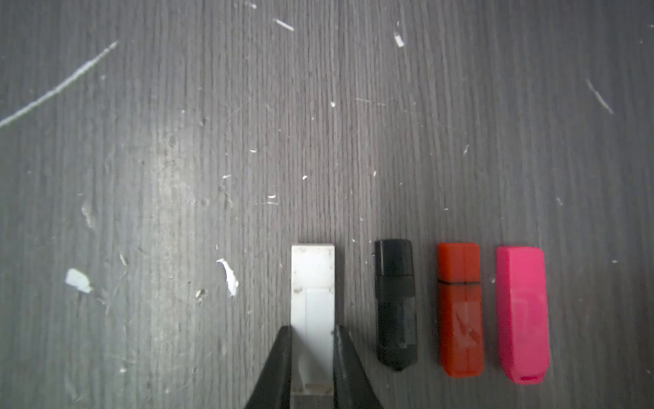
If a cloth is pulled across the picture starting from the left edge, which gets covered first: the pink drive at pixel (x=522, y=311) or the black drive at pixel (x=394, y=305)? -> the black drive
From the camera's view, which way, right or left, would the red drive at pixel (x=460, y=307) need to slide to meet the gripper? -> left
Suppose the black drive at pixel (x=394, y=305) is moved to where the pink drive at pixel (x=522, y=311) now sits. Which way does it go in the image, left or right? -> right
In this photo, which edge of the red drive at pixel (x=460, y=307) faces toward the white usb drive at pixel (x=313, y=283): left or right? -> left
